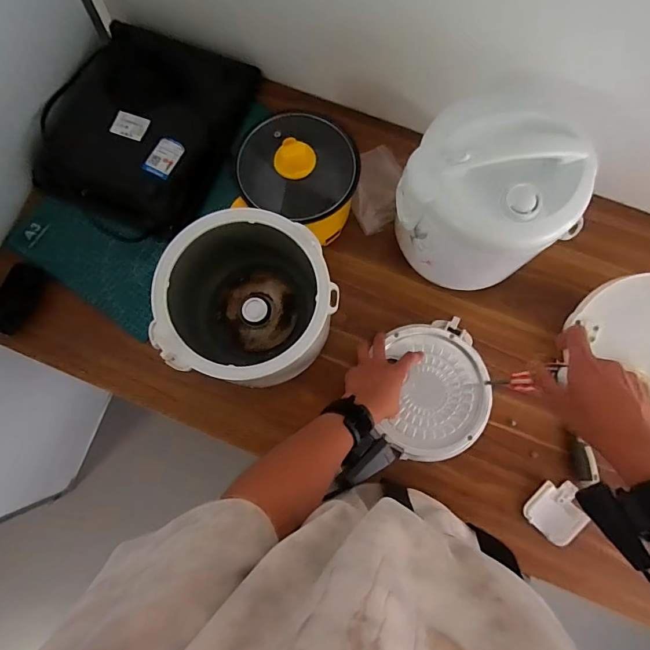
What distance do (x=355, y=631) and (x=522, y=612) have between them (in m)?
0.147

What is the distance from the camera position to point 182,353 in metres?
0.471

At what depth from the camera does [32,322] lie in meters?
0.660

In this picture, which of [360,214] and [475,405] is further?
[360,214]

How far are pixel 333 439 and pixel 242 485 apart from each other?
106mm

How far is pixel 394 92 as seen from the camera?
0.703m

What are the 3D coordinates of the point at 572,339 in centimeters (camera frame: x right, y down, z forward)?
(26.0, 1.5, 43.7)

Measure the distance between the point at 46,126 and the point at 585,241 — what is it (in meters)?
0.918

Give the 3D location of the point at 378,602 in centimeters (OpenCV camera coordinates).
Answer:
(3.0, 16.0, 23.9)

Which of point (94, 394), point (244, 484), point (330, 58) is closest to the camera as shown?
point (244, 484)

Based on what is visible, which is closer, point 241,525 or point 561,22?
point 241,525

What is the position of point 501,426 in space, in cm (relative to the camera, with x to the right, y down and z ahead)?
(26.9, 15.4, 63.4)

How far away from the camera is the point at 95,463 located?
56.47 inches

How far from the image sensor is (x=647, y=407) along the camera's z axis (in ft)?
1.253

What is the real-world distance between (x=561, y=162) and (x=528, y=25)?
0.329m

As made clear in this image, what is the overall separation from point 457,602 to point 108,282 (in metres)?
0.649

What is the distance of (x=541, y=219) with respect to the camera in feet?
1.526

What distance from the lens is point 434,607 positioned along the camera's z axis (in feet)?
0.907

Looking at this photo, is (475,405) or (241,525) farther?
(475,405)

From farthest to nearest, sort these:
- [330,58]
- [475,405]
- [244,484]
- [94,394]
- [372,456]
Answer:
[94,394]
[330,58]
[475,405]
[372,456]
[244,484]

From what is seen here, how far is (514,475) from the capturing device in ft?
1.993

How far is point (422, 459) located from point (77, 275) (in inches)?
24.28

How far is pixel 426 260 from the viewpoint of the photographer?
1.947 ft
